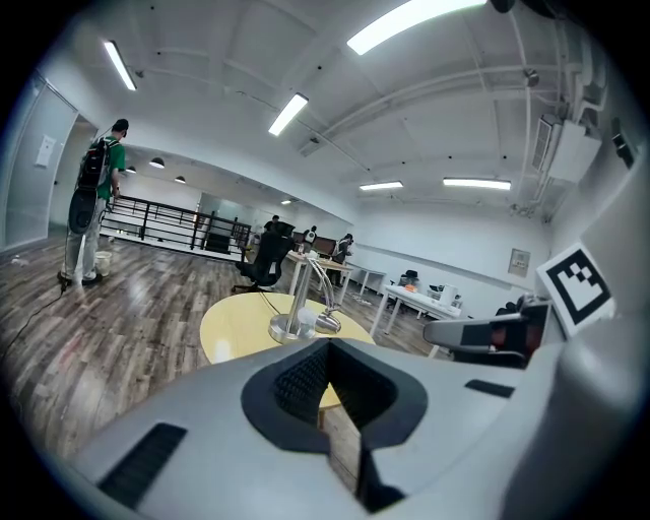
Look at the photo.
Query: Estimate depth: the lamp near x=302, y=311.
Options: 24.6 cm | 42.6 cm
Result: 42.6 cm
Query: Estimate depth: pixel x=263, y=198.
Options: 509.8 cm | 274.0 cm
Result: 509.8 cm
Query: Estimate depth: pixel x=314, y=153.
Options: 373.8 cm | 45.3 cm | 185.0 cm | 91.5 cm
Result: 373.8 cm
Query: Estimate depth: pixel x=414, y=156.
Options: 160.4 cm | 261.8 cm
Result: 261.8 cm
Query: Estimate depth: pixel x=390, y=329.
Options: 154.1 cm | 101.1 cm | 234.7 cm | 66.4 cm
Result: 234.7 cm
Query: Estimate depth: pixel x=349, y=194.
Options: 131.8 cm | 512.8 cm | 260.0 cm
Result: 512.8 cm
